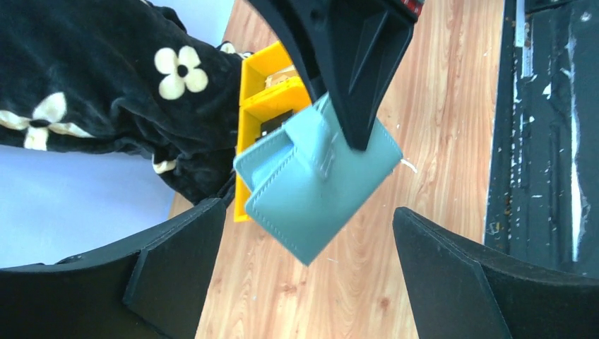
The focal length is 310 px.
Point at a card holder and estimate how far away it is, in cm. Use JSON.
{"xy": [311, 179], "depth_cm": 16.9}
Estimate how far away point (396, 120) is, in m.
0.506
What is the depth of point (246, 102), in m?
0.611
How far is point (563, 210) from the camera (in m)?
0.353
